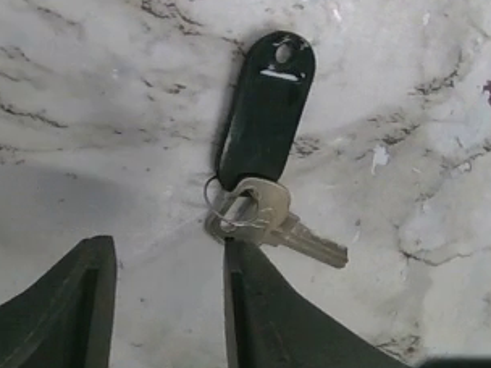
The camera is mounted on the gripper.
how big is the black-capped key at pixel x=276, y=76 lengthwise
roughly 42 millimeters
